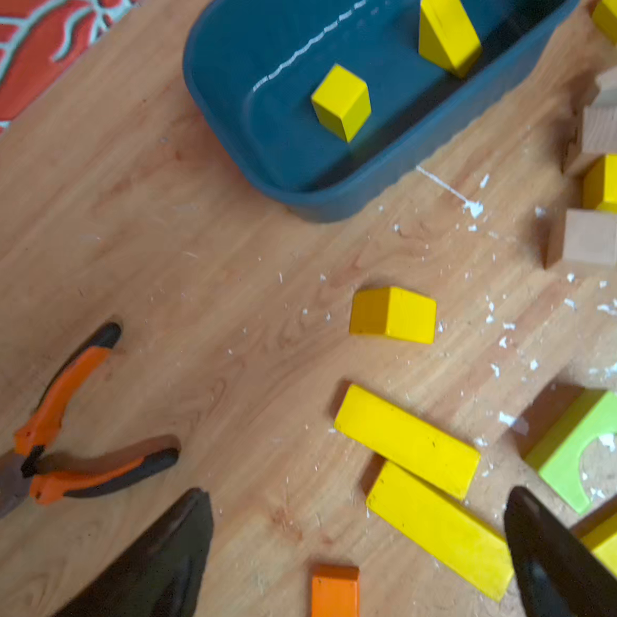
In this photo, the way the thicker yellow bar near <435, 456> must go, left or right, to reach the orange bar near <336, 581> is left.
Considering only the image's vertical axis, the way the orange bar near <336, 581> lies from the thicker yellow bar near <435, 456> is down.
